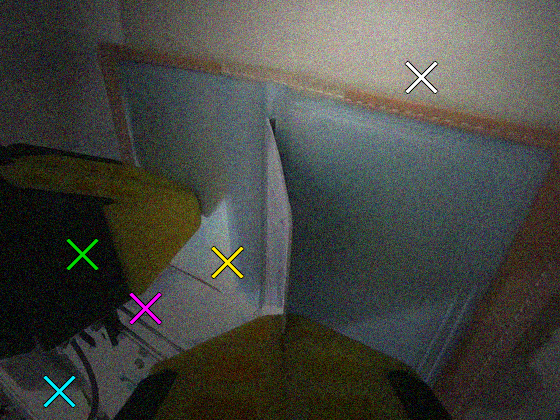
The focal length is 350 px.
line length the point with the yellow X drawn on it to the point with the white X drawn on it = 0.106 metres
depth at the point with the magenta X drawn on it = 0.242 metres
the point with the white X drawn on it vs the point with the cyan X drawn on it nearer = The point with the white X drawn on it
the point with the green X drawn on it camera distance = 0.105 metres
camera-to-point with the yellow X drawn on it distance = 0.151 metres
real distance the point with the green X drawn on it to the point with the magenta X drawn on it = 0.151 metres
